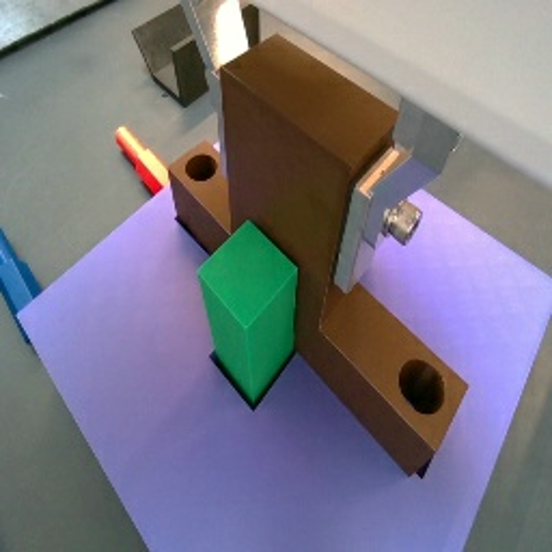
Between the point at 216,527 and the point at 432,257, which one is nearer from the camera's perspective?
the point at 216,527

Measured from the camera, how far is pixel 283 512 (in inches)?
5.86

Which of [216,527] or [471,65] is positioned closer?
[471,65]

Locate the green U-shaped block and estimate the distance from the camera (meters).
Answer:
(255, 302), 0.131 meters

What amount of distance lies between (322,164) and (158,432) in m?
0.123

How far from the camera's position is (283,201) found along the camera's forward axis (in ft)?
0.445

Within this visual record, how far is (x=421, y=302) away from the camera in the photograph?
0.645ft

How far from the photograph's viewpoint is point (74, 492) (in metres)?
0.203

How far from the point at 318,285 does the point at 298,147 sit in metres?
0.046

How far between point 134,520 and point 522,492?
0.218m

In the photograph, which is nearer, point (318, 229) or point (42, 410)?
point (318, 229)

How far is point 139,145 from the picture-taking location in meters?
0.317

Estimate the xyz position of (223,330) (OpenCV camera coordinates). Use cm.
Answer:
(-2.0, 1.7, 14.7)

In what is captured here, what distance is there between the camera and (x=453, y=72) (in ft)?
0.201

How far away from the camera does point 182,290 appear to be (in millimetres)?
201

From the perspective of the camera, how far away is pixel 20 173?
1.077 feet

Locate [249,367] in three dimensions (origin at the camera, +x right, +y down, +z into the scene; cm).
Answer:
(-0.9, 2.9, 14.5)

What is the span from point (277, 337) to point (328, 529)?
0.066 metres
